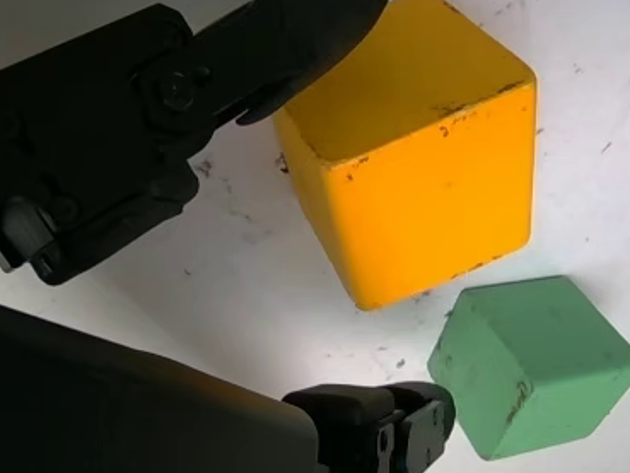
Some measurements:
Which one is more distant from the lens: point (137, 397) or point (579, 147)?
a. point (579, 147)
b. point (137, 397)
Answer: a.
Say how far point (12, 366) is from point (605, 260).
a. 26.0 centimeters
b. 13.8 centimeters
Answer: a.
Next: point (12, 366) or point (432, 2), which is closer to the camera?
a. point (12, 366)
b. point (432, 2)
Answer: a.
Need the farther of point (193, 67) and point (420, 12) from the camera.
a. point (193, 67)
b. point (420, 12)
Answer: b.
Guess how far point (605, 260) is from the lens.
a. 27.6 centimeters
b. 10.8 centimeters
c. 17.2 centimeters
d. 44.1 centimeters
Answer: a.
